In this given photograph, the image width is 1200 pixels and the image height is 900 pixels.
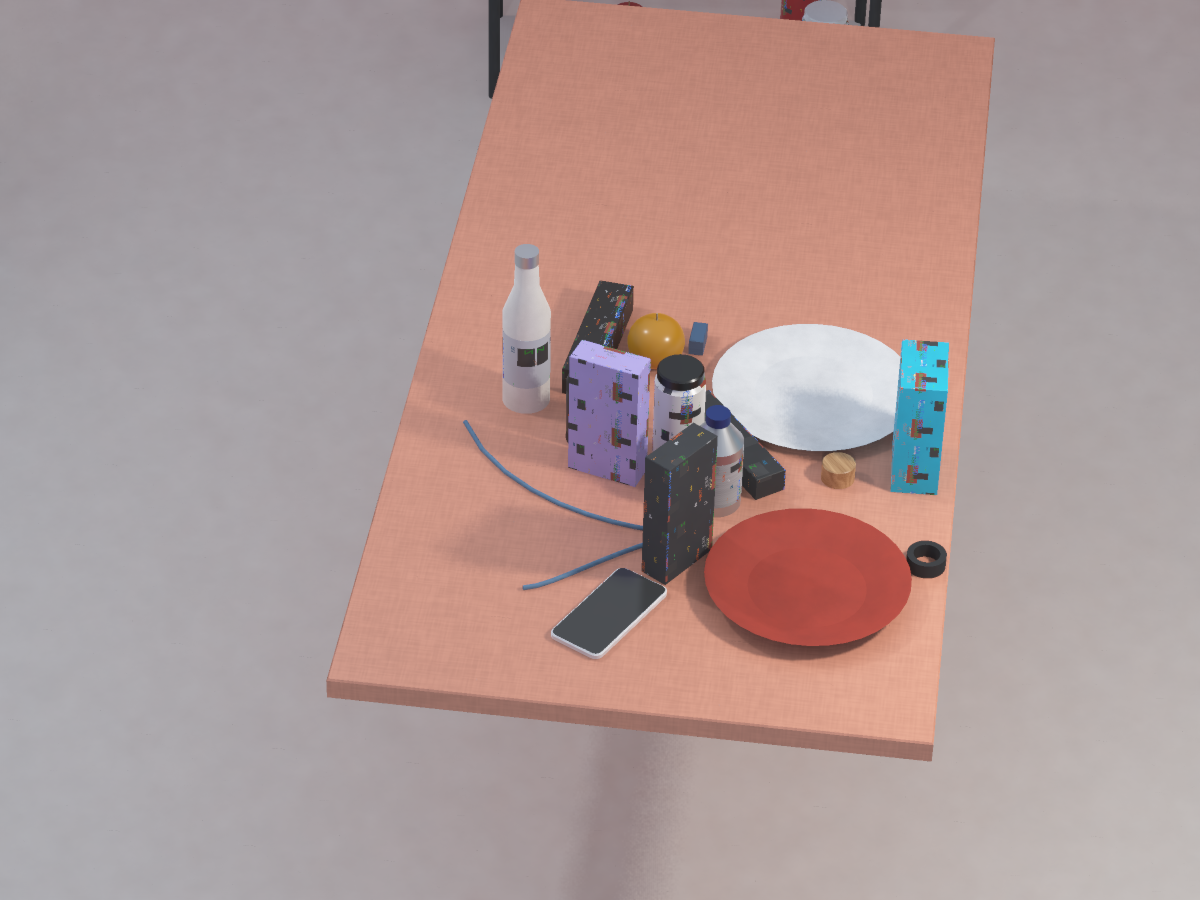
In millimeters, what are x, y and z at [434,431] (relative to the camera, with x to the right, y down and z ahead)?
(-207, -23, 4360)

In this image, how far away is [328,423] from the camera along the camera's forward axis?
542.9 centimetres

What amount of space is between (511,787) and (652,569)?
0.772 m

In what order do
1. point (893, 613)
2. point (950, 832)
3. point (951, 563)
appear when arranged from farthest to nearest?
point (951, 563) > point (950, 832) > point (893, 613)

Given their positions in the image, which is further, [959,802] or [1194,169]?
[1194,169]

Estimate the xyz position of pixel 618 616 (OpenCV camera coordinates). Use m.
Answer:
(0.022, 0.195, 4.088)

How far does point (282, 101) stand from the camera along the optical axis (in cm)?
611.7

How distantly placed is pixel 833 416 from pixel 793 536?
24.5 centimetres

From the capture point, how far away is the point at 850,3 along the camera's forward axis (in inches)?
251.83

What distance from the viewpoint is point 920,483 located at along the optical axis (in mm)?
4271

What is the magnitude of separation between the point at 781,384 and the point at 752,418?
8.8 cm

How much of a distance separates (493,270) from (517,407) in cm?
30.1

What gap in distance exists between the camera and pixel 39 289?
223.73 inches

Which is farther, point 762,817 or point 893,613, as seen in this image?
point 762,817

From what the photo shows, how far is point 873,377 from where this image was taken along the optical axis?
4449 millimetres

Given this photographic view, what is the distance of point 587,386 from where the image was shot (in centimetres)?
421.5

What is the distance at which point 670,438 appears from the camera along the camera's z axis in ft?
14.035
